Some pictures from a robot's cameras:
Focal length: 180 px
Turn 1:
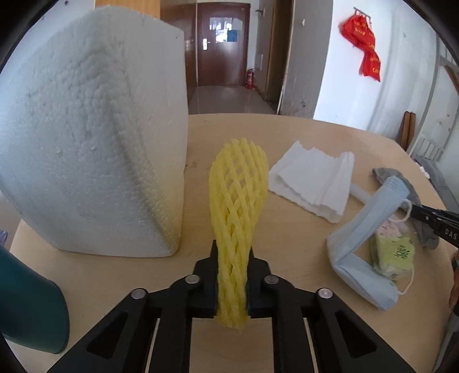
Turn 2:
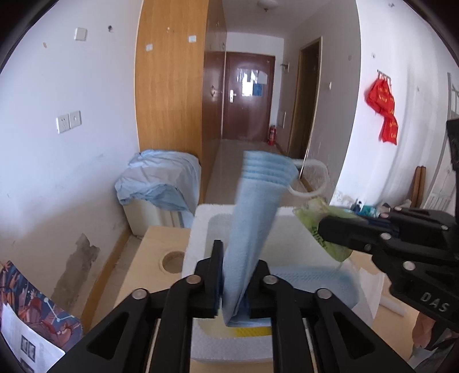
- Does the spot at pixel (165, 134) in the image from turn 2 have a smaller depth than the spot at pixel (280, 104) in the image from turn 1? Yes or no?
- Yes.
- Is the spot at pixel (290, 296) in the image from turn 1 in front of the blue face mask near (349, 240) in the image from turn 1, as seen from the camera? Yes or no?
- Yes.
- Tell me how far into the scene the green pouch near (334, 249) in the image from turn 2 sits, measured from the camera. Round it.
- About 0.12 m.
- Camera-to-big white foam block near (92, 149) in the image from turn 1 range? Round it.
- About 0.05 m.
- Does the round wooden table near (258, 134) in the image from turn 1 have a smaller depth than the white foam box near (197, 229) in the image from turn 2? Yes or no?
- No.
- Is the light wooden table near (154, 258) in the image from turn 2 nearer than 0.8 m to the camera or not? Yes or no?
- Yes.
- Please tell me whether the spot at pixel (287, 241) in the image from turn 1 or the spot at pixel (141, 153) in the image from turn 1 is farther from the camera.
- The spot at pixel (287, 241) in the image from turn 1.
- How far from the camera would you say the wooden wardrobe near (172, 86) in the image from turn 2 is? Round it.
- About 1.12 m.
